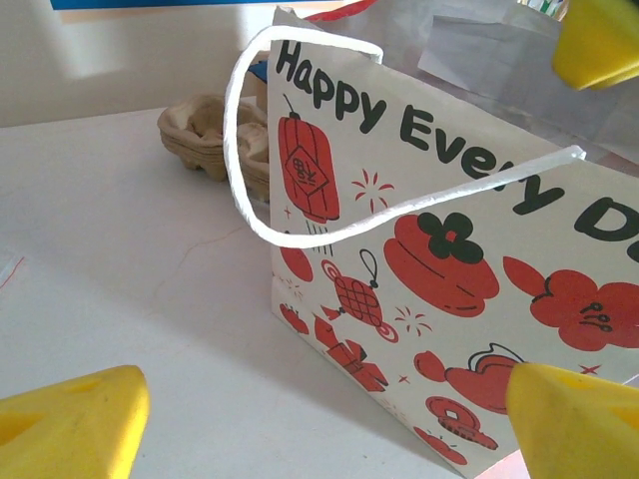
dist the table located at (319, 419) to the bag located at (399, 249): 181 mm
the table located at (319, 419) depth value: 306 mm
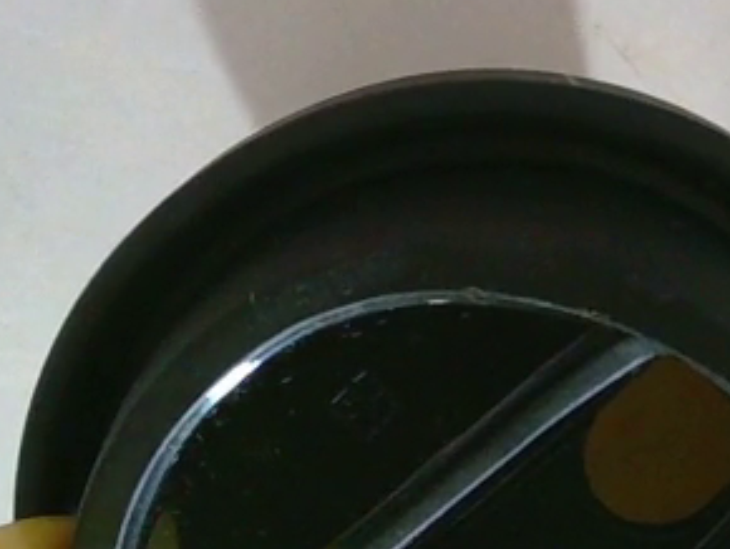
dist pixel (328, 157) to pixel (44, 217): 133 mm
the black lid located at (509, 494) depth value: 77 mm
